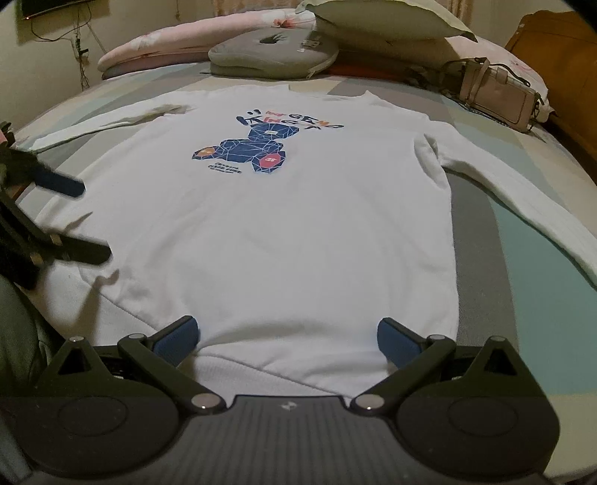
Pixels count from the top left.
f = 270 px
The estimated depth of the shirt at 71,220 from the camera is 218 millimetres.
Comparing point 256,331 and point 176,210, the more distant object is point 176,210.
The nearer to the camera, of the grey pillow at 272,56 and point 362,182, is point 362,182.
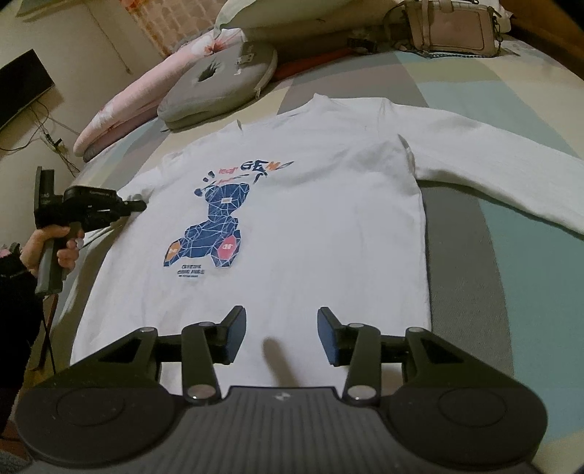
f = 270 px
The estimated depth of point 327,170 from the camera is 270 millimetres.
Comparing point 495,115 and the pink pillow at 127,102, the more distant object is the pink pillow at 127,102.
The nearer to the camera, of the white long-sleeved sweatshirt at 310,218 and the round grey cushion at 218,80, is the white long-sleeved sweatshirt.
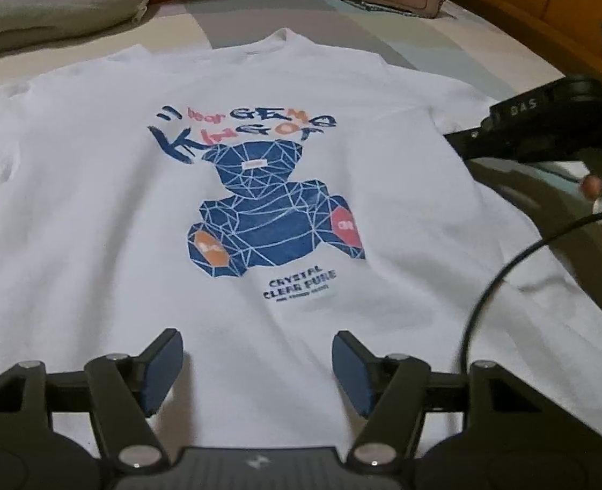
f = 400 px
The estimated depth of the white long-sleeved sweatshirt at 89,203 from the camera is 214 millimetres.
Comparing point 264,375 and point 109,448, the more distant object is point 264,375.
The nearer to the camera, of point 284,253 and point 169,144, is point 284,253.
